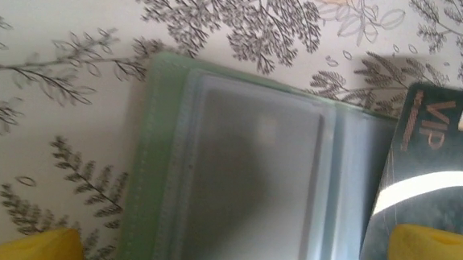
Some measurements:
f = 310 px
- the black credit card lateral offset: right 8.5 cm
